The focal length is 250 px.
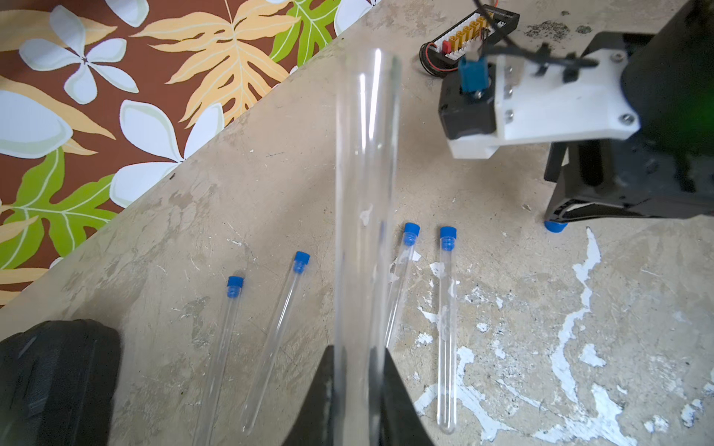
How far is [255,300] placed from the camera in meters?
0.280

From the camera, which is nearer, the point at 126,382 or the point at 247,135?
the point at 126,382

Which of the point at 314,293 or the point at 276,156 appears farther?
the point at 276,156

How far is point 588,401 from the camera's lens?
0.184m

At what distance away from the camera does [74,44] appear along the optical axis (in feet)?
0.982

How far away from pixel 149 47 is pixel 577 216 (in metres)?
0.531

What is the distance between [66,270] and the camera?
0.371 metres

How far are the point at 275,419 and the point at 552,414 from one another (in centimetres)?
22.2

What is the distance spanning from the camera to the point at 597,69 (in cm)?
13.7

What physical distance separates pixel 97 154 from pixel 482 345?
0.541 metres

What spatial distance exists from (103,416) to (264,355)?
6.59 inches

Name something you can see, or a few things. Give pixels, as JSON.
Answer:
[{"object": "tube", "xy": [365, 174]}]

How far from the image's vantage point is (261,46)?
440 millimetres

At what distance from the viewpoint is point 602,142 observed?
13.5cm

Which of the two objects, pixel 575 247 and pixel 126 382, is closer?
pixel 575 247

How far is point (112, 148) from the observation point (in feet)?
1.220

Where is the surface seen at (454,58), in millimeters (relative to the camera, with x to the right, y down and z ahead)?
(145, -222, 366)

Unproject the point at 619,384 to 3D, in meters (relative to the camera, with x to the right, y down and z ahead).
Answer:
(0.195, 0.114, 0.185)
